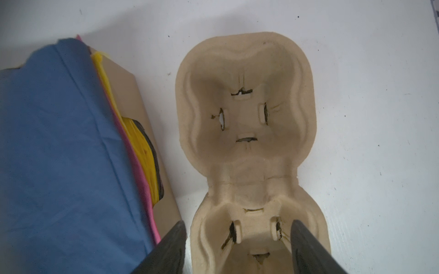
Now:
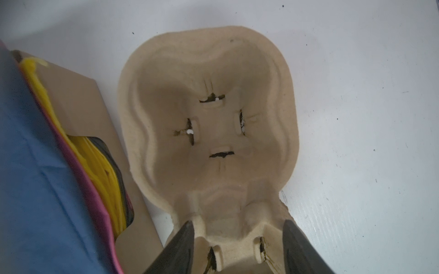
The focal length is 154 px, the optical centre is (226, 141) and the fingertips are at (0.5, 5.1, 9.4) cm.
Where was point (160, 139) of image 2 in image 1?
[203, 118]
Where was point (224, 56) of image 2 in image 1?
[257, 55]
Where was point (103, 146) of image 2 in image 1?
[142, 129]
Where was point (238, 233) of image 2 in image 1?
[261, 199]
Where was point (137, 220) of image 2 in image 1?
[166, 197]
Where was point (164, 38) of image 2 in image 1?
[213, 40]
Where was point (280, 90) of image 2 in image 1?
[301, 83]
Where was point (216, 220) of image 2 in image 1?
[243, 186]
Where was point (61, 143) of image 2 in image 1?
[117, 120]
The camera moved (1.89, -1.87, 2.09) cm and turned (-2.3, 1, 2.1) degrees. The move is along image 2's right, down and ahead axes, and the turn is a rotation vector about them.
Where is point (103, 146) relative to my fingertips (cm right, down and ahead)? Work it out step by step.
In image 1: (142, 129)
Lens distortion: small
With the camera's turn undone = (142, 129) rotated by (2.3, -1, -2.1) degrees = (138, 126)
Disparity in x = 138 - 103 = 35 px
Pixels from centre = 138 - 226 = -88 px
Depth = (focal length * move right - pixels from centre * move ahead) / disparity = (154 * 1.89 - (-88) * 2.09) / 35 = (291.06 - (-183.92)) / 35 = 474.98 / 35 = 13.6 cm
Right of the camera = (x - centre x) * depth / focal length = (103 - 226) * 13.6 / 154 = -10.9 cm
Down from the camera = (y - centre y) * depth / focal length = (146 - 141) * 13.6 / 154 = 0.4 cm
From the fingertips = (right, down, depth) - fingertips = (-10.9, 0.4, 13.6) - (0.5, 5.1, 9.4) = (-11.4, -4.7, 4.2) cm
Between the fingers? no
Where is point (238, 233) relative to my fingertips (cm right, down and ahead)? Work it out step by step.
In image 1: (261, 199)
Lens distortion: small
With the camera's turn undone = (261, 199) rotated by (2.3, -1, -2.1) degrees = (260, 191)
Disparity in y = 191 - 233 = -42 px
Pixels from centre = 191 - 141 = 50 px
Depth = (focal length * move down - pixels from centre * move ahead) / disparity = (154 * (-1.87) - 50 * 2.09) / (-42) = (-287.98 - 104.5) / (-42) = -392.48 / (-42) = 9.3 cm
Right of the camera ~ 0.7 cm
Down from the camera ~ 5.3 cm
From the fingertips = (right, down, depth) - fingertips = (0.7, 5.3, 9.3) - (0.5, 5.1, 9.4) = (0.2, 0.2, -0.1) cm
Between the fingers? yes
